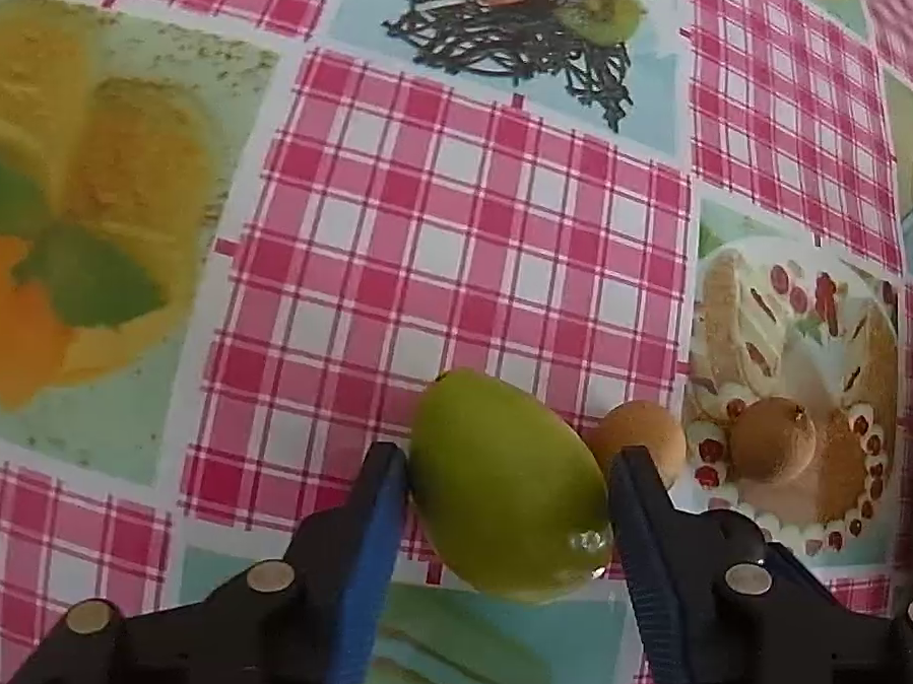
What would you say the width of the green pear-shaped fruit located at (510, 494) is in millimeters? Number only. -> 35
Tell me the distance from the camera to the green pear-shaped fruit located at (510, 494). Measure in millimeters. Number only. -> 111
